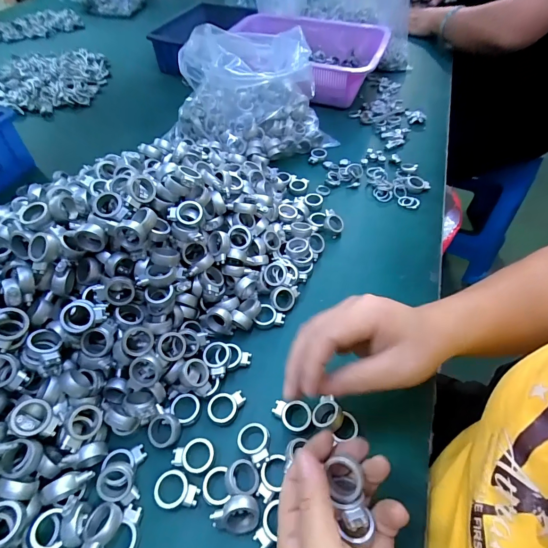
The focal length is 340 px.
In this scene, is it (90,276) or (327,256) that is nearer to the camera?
(90,276)

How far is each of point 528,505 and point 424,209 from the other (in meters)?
0.359

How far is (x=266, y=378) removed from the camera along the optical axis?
32.7 centimetres

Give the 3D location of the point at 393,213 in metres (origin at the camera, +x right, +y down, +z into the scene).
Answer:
(0.161, -0.082, 0.461)

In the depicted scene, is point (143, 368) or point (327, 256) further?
point (327, 256)

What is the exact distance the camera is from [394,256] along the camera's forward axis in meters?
0.415

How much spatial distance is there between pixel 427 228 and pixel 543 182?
1364 millimetres

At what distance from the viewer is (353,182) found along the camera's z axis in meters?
0.498

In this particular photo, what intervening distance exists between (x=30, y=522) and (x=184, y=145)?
1.209 ft

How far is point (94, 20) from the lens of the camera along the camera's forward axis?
0.896 m

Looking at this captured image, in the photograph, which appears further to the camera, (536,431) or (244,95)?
(244,95)

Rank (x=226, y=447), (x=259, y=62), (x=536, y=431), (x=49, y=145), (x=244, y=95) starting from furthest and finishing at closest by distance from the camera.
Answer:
1. (x=49, y=145)
2. (x=259, y=62)
3. (x=244, y=95)
4. (x=226, y=447)
5. (x=536, y=431)

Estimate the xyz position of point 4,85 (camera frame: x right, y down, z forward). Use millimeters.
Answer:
(-510, -357, 645)

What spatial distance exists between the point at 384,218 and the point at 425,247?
68 millimetres

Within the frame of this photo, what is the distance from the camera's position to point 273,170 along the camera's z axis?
1.621 ft

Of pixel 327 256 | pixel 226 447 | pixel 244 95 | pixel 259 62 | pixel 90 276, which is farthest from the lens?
pixel 259 62

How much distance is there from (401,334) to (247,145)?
382 mm

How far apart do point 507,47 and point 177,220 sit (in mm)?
679

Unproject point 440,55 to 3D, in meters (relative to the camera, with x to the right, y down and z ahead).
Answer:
(0.341, -0.448, 0.701)

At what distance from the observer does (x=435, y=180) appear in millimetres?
489

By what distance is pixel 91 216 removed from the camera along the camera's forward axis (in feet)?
1.004

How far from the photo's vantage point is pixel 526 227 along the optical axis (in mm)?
1498

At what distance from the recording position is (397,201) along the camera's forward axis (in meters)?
0.472
